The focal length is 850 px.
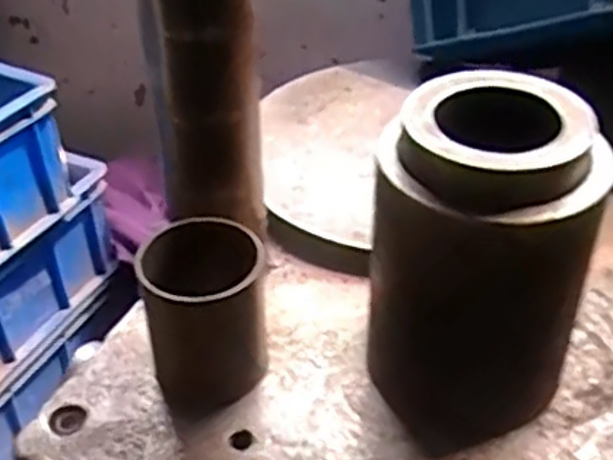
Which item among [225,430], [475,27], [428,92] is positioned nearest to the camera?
[428,92]

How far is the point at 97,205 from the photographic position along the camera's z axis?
3.178ft

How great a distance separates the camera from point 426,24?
725mm

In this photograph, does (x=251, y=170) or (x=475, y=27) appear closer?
(x=251, y=170)

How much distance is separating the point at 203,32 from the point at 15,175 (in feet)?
1.363

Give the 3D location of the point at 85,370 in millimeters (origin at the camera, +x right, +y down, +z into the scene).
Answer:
(-135, 85, 512)

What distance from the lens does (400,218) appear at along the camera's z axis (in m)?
0.448

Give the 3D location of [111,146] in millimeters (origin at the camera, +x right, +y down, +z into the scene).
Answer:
(-328, -140, 1416)

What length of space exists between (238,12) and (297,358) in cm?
20.8

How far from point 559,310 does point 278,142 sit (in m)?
0.273

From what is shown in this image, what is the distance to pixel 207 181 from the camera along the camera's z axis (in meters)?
0.504

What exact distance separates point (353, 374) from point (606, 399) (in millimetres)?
142

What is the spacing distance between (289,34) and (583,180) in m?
0.756

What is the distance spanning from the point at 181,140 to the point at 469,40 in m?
0.310

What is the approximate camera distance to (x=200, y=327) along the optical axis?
17.90 inches

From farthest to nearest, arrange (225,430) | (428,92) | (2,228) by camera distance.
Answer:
(2,228), (225,430), (428,92)

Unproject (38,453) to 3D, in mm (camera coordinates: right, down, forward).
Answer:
(-149, 125, 467)

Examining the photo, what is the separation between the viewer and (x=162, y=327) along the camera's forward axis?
0.452m

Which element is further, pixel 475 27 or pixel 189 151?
pixel 475 27

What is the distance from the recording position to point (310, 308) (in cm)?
55.0

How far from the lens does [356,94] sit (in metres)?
0.722

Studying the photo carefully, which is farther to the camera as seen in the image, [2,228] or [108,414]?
[2,228]

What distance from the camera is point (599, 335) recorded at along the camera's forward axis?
0.533 meters
